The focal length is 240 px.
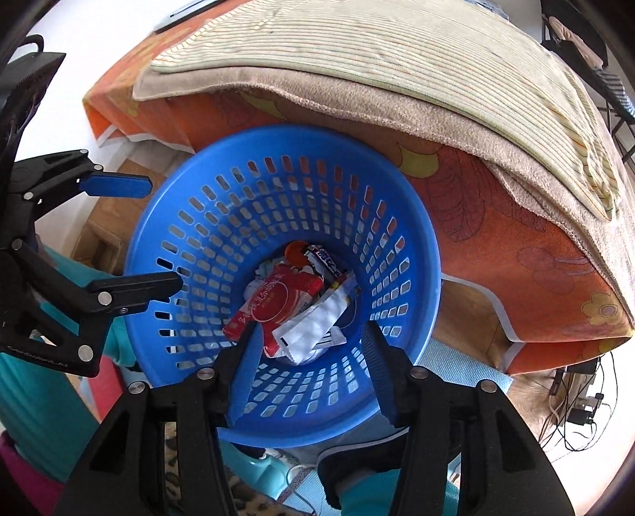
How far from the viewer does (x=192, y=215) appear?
0.752 feet

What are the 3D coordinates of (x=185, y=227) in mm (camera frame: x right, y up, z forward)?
(-132, 38, 228)

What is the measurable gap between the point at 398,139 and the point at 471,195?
6.2cm

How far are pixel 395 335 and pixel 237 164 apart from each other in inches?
8.11

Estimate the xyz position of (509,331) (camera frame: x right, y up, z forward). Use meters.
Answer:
(0.267, -0.092, 0.243)

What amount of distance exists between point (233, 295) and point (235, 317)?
62 mm

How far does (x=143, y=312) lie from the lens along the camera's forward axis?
6.79 inches

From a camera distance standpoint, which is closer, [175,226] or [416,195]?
[416,195]

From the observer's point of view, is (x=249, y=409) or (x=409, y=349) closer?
(x=409, y=349)

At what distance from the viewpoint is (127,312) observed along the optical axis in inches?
3.56

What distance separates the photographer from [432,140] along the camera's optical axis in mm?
110

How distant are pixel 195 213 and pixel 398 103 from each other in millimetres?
213

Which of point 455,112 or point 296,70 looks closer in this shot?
point 455,112

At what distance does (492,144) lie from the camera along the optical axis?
10.0 centimetres

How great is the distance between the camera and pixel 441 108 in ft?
0.363

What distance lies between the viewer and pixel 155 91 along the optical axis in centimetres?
17.7

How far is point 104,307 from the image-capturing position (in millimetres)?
75

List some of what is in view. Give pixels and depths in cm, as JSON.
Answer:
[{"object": "red packet", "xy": [278, 302], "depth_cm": 30.9}, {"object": "white wrapper", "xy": [314, 330], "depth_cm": 26.1}, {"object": "orange cap", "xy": [295, 252], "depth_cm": 39.0}]
